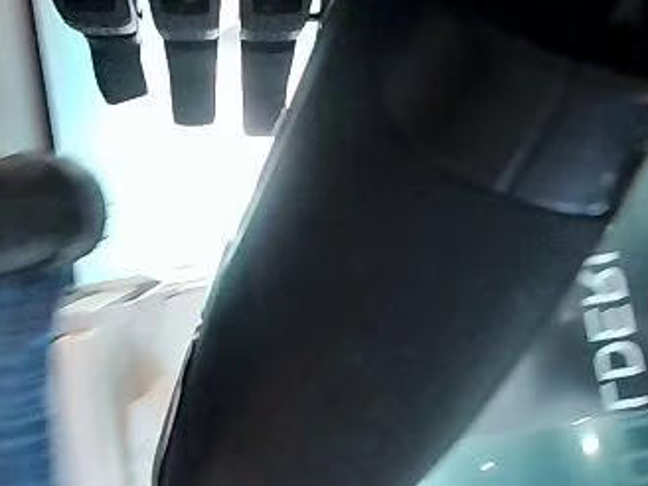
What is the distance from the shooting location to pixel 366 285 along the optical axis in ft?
0.159

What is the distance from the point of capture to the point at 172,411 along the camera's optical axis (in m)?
0.067

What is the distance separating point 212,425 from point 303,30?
0.083 meters

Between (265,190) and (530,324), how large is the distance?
24mm

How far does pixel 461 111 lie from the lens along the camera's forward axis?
4.1 cm

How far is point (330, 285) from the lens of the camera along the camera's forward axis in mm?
49

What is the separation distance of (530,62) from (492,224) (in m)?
0.012

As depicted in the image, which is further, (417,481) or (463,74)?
(417,481)

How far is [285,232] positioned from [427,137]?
0.55 inches

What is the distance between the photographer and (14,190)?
0.103 meters

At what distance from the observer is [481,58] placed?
3.9 cm

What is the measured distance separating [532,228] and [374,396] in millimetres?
20

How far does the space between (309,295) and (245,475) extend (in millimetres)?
23

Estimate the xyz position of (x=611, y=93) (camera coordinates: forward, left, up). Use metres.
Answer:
(0.039, -0.018, 0.009)

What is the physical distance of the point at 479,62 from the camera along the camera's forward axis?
4.0 centimetres

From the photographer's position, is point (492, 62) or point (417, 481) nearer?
point (492, 62)

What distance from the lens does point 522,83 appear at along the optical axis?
1.55 inches

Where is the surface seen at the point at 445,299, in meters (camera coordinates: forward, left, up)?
(0.048, -0.009, -0.004)

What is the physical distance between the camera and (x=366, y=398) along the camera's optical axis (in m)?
0.054

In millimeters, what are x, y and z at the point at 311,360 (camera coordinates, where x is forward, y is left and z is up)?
(53, 1, -10)
